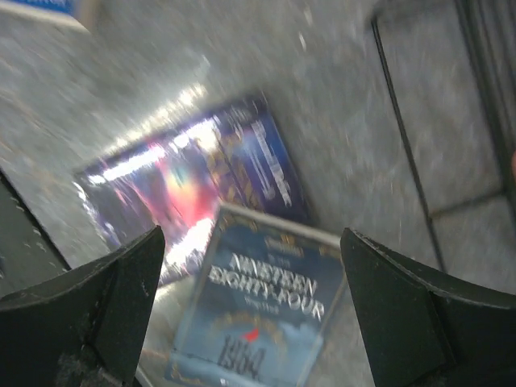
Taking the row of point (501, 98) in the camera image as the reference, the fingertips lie below it.
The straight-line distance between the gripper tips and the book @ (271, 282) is 181 mm.
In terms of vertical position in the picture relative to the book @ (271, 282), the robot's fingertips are further up.
